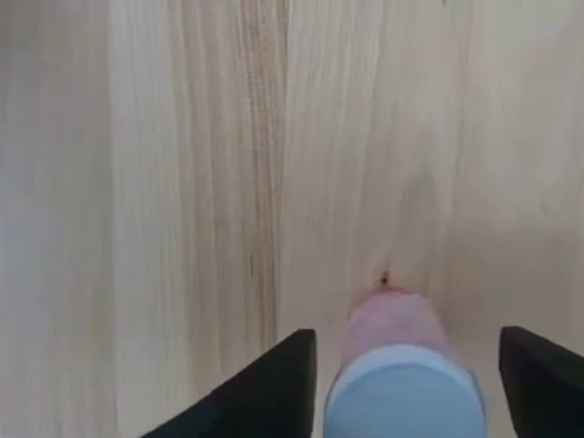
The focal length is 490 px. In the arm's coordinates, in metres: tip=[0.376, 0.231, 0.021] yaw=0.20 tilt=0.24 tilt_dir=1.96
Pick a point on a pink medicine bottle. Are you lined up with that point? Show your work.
Pink medicine bottle: at (401, 411)
Where the gripper would land: (413, 353)
Offset right in the image ≈ -0.003 m
Offset up in the image ≈ 0.001 m
Image right, in the arm's axes = (cos(yaw), sin(yaw)) = (cos(0.20), sin(0.20)) = (0.980, 0.199)
Image up, in the arm's axes = (-sin(yaw), cos(yaw)) = (-0.199, 0.980)
Move = offset right × image right + offset up × image up = -0.003 × (0.980, 0.199) + 0.001 × (-0.199, 0.980) = (-0.003, 0.000) m
Target = tip + move = (0.376, 0.231) + (-0.003, 0.000) = (0.373, 0.231) m
Distance to move = √((-0.003)² + 0.000²) = 0.003 m
Lined up (within 0.02 m)? 0.003 < 0.02, so yes
